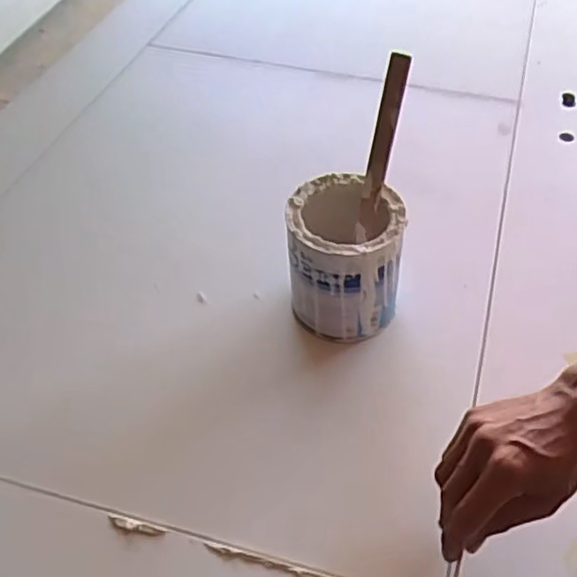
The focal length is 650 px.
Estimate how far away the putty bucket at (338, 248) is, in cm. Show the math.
Edges: (348, 173), (348, 343)
Actual size ~ 16.8 cm
Apparent size = 343 - 173 = 170 px
Depth = focal length * actual size / apparent size = 650 * 16.8 / 170 = 64.2 cm
